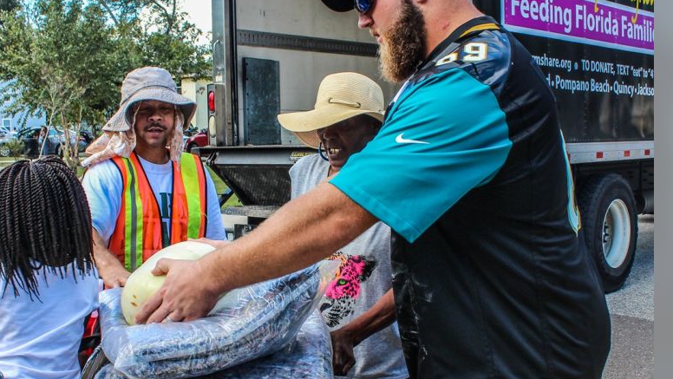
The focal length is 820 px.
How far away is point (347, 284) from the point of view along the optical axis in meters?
2.62

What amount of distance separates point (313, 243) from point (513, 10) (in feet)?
17.0

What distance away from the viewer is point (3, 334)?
2.49 m

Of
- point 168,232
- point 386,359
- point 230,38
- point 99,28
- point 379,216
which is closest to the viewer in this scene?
point 379,216

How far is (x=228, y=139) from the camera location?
7.41 meters

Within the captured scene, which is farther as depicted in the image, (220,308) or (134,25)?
(134,25)

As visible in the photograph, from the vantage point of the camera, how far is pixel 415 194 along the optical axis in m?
1.55

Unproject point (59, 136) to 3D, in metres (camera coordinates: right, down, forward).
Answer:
(-9.86, -1.90, 28.53)

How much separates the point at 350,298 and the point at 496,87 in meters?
1.14

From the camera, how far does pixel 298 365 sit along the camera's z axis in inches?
65.8

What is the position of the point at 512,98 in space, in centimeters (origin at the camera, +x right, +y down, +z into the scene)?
(35, -18, 167)

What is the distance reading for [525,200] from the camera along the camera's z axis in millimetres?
1705

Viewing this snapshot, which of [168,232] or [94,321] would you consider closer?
[94,321]

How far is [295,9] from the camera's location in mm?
8067

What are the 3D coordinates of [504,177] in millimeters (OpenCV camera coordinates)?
(334, -24, 1682)

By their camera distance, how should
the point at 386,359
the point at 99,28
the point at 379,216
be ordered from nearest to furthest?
1. the point at 379,216
2. the point at 386,359
3. the point at 99,28

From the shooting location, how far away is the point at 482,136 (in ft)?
5.27

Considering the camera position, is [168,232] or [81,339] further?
[168,232]

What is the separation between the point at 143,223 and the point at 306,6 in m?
5.20

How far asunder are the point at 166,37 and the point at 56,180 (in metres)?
25.4

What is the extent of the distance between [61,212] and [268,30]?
5487mm

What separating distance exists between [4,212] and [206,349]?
1280 mm

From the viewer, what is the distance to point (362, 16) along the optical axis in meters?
1.96
